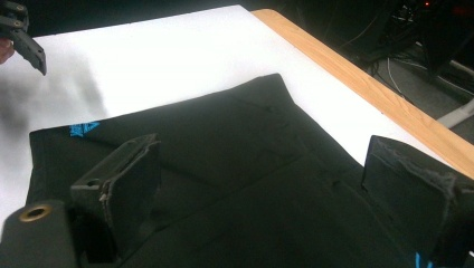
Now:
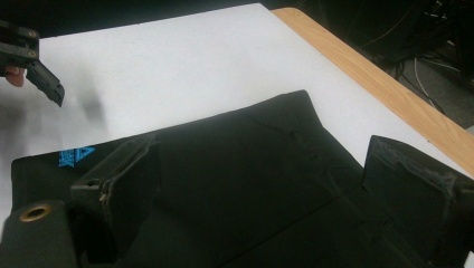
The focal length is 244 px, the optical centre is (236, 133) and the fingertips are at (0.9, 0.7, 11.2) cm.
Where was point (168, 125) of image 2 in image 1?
[161, 104]
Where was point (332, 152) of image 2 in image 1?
[302, 121]
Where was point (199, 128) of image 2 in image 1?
[189, 106]
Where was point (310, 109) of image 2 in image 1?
[283, 89]
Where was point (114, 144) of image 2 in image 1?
[116, 120]
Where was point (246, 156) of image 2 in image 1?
[230, 126]
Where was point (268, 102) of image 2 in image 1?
[248, 83]
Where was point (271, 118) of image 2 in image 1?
[250, 96]
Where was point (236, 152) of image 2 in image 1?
[221, 123]
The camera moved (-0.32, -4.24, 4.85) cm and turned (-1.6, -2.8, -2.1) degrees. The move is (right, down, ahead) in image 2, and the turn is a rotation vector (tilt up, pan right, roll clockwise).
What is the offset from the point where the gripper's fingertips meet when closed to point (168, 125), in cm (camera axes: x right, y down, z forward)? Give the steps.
In image 1: (161, 104)
Lens distortion: small
With the camera's turn undone = (161, 104) rotated by (1.6, 2.8, 2.1) degrees = (175, 95)
Disparity in y = 95 - 125 = -30 px
Pixels from centre = 95 - 133 = -38 px
Depth = (focal length × move down - pixels from centre × move ahead) / disparity = (244 × (-4.24) - (-38) × 4.85) / (-30) = (-1034.56 - (-184.3)) / (-30) = -850.26 / (-30) = 28.3 cm
Right of the camera = (x - centre x) × depth / focal length = (168 - 236) × 28.3 / 244 = -7.9 cm
Down from the camera = (y - centre y) × depth / focal length = (125 - 133) × 28.3 / 244 = -0.9 cm
From the fingertips = (right, down, depth) - fingertips = (-7.9, -0.9, 28.3) - (0.9, 0.7, 11.2) = (-8.8, -1.6, 17.1) cm
Between the fingers? no
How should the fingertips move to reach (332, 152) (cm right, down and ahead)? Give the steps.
In image 1: (302, 121)
Lens distortion: small
With the camera's turn undone = (302, 121) rotated by (1.6, 2.8, 2.1) degrees = (316, 117)
Disparity in y = 117 - 152 = -35 px
Pixels from centre = 117 - 133 = -16 px
Depth = (focal length × move down - pixels from centre × move ahead) / disparity = (244 × (-4.24) - (-16) × 4.85) / (-35) = (-1034.56 - (-77.6)) / (-35) = -956.96 / (-35) = 27.3 cm
Right of the camera = (x - centre x) × depth / focal length = (332 - 236) × 27.3 / 244 = 10.7 cm
Down from the camera = (y - centre y) × depth / focal length = (152 - 133) × 27.3 / 244 = 2.1 cm
From the fingertips = (right, down, depth) - fingertips = (10.7, 2.1, 27.3) - (0.9, 0.7, 11.2) = (9.8, 1.4, 16.1) cm
Between the fingers? no
